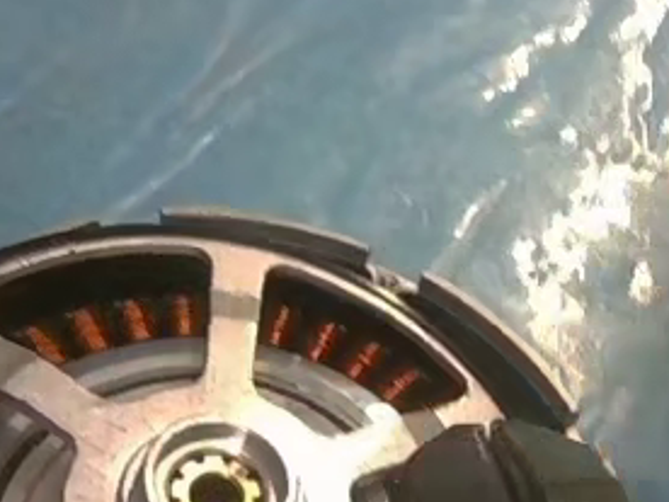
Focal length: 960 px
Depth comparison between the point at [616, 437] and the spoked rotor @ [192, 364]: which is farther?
point at [616, 437]
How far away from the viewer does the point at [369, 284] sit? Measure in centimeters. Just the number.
12.2
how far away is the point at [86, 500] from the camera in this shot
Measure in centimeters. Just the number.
10.0
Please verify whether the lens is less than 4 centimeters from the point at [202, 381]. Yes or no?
No.
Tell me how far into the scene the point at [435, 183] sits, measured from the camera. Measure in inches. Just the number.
8.4
